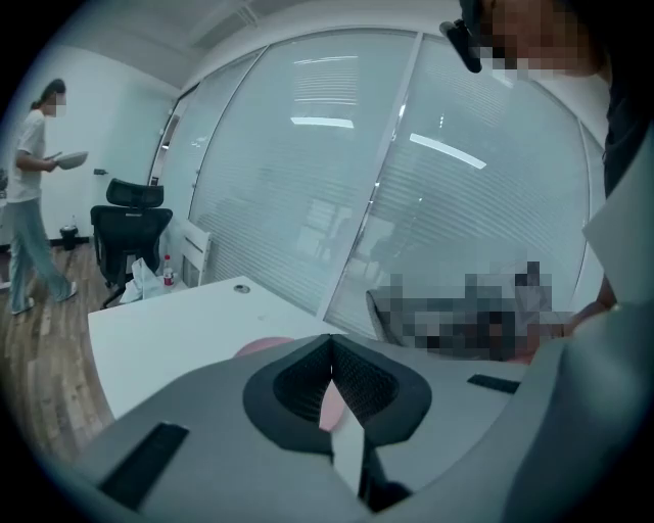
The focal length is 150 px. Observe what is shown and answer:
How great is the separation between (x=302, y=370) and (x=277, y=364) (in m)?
0.015

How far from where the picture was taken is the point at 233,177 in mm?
662

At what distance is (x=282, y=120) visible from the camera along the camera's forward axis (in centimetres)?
54.8

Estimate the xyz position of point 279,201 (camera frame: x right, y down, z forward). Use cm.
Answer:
(-19.7, -23.7, 58.6)

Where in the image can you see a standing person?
(32, 200)

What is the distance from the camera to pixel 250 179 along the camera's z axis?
0.626 m

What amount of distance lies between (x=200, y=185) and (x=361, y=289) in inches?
44.12

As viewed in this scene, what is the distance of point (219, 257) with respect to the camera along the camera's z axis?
74.1 centimetres

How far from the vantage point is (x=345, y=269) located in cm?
52.4

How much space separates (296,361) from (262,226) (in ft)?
2.117

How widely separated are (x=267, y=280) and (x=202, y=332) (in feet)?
1.169

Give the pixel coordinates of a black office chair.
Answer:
[129,219]

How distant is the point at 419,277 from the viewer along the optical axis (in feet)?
1.466

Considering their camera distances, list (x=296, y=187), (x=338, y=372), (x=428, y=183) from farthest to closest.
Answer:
(x=296, y=187)
(x=428, y=183)
(x=338, y=372)

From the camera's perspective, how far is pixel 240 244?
677 mm

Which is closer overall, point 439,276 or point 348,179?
point 439,276

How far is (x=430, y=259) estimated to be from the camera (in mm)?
432

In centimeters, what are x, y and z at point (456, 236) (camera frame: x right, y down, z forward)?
(39.8, -7.4, 39.7)

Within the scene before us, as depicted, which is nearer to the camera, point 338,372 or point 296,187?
point 338,372
